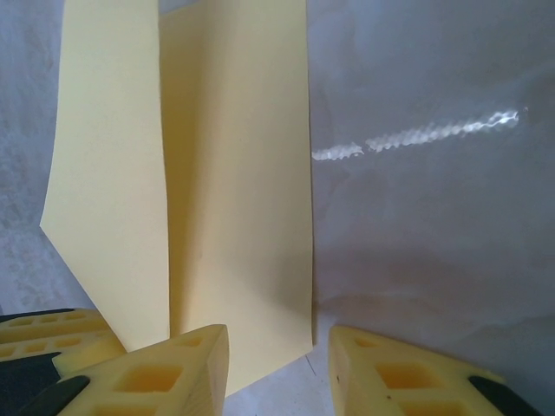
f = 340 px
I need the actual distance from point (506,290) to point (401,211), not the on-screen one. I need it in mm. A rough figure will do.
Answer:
23
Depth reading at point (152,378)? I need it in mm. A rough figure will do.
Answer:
70
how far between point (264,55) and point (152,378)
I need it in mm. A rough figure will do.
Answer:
76
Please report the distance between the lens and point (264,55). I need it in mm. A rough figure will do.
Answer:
82
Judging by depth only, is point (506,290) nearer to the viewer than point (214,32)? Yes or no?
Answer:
yes
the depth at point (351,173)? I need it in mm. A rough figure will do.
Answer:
75
